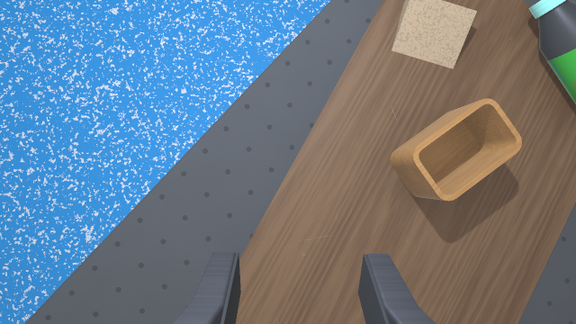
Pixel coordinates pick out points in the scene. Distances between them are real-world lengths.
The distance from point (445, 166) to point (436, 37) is 0.133 meters.
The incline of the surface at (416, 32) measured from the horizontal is 20 deg.
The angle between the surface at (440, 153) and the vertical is 90 deg.
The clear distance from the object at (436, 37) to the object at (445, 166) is 0.044 meters.
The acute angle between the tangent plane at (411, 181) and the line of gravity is 0 deg.
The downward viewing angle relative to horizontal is 85 deg.
